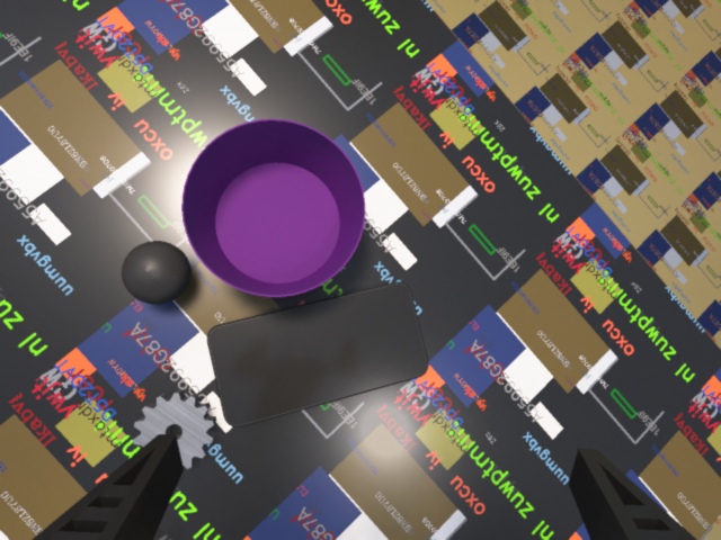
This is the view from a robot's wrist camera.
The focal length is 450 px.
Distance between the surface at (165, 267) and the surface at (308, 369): 0.120 m
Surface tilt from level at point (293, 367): 0°
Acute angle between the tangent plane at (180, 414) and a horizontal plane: 0°
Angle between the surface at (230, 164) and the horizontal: 77°
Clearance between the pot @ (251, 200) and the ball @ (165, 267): 0.017 m
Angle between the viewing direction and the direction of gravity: 10°
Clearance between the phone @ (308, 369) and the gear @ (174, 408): 0.006 m
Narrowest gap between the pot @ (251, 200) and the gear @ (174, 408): 0.085 m
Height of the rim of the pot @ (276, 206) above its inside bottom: 0.053 m
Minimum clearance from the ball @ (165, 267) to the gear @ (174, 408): 0.061 m
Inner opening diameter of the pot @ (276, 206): 0.110 m
